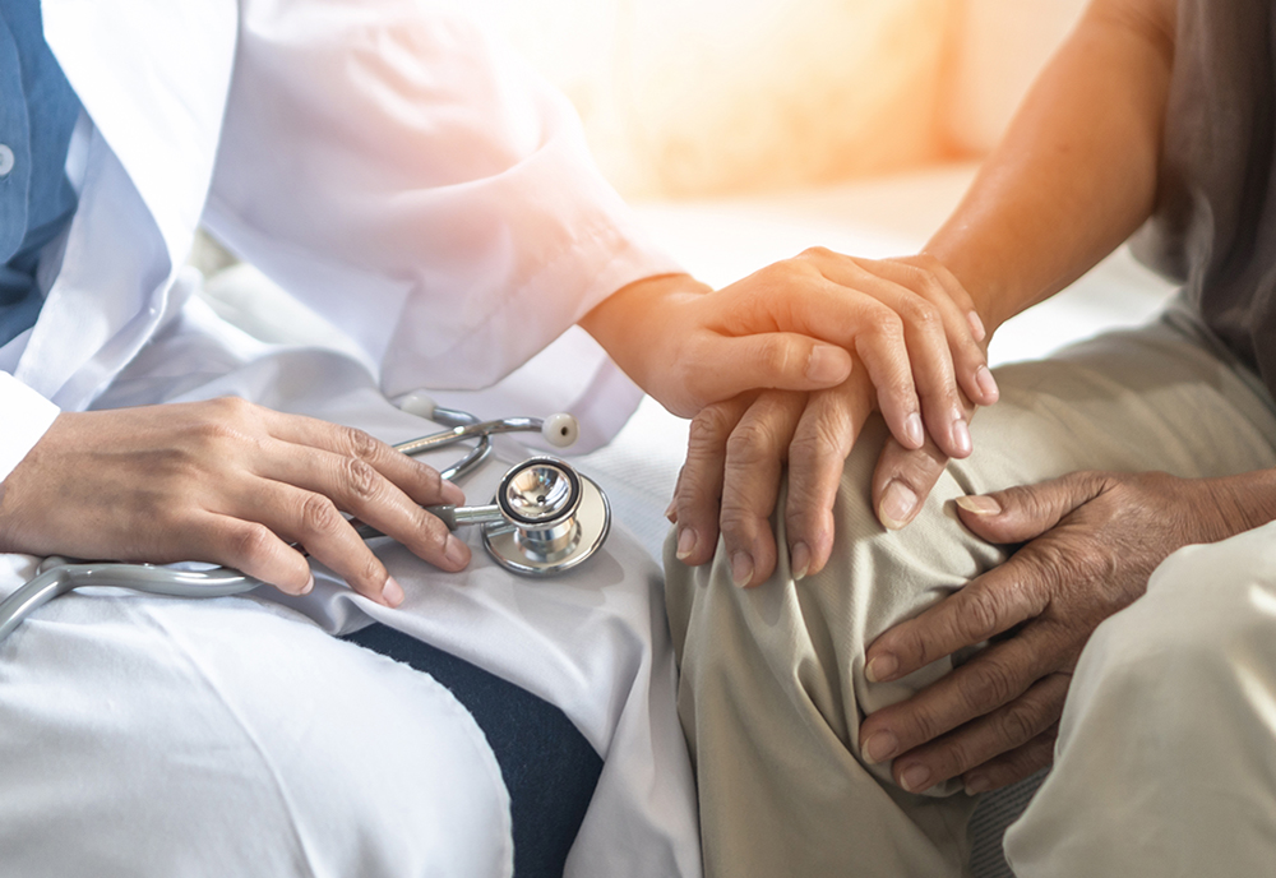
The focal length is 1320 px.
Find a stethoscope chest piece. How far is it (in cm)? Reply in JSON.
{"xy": [546, 518], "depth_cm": 45.5}
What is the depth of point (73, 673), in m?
0.41
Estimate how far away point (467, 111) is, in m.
0.56
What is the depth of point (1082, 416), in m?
0.50
